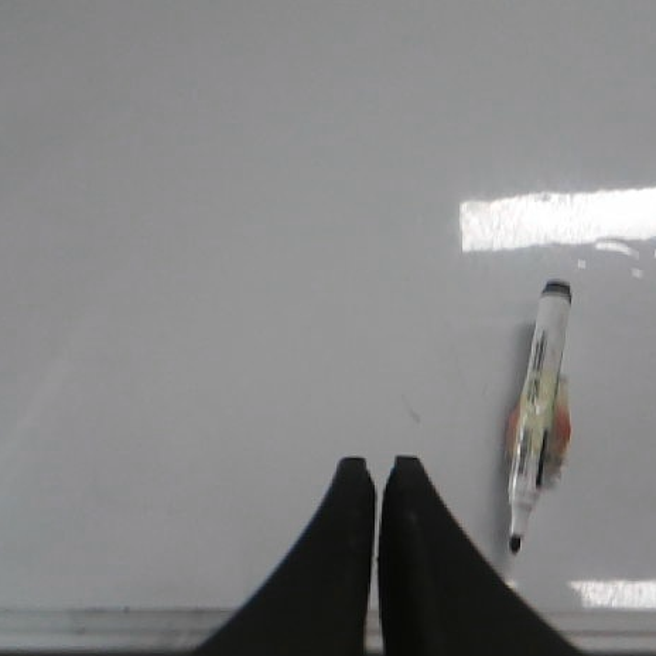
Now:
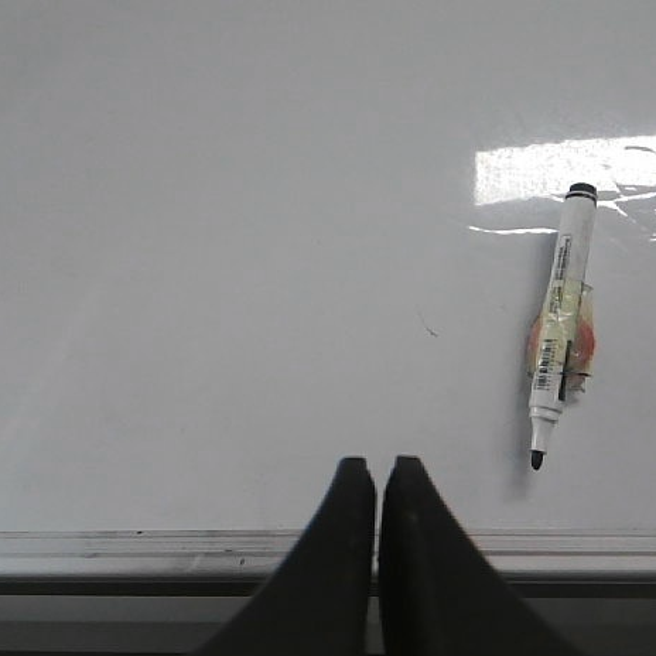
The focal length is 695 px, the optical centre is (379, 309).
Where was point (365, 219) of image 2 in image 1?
[354, 301]
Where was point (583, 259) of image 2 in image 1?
[558, 352]
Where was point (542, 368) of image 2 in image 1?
[520, 457]
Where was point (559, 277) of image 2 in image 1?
[536, 369]
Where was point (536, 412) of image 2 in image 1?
[514, 498]
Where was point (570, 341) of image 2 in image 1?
[546, 430]
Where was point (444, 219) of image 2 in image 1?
[430, 304]
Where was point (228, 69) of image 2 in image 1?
[228, 153]
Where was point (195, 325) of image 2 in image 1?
[188, 402]
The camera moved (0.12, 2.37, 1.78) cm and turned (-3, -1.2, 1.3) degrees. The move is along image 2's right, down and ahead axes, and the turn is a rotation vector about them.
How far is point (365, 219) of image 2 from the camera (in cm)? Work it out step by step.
In image 1: (354, 301)
Lens distortion: small
Corrected for the turn = (354, 301) rotated by (3, 1.2, -1.3) degrees = (368, 265)
Parallax in y = 265 - 219 = 46 px
Pixels from centre = 265 - 309 = -44 px
Depth = (focal length × move down - pixels from centre × move ahead) / parallax = (695 × 2.37 - (-44) × 1.78) / 46 = (1647.15 - (-78.32)) / 46 = 1725.47 / 46 = 37.5 cm
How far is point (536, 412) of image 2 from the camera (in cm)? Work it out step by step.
In image 1: (514, 498)
Lens distortion: small
Corrected for the turn = (514, 498) rotated by (3, 1.2, -1.3) degrees = (531, 457)
Parallax in y = 457 - 412 = 45 px
Pixels from centre = 457 - 309 = 148 px
Depth = (focal length × move down - pixels from centre × move ahead) / parallax = (695 × 2.37 - 148 × 1.78) / 45 = (1647.15 - 263.44) / 45 = 1383.71 / 45 = 30.7 cm
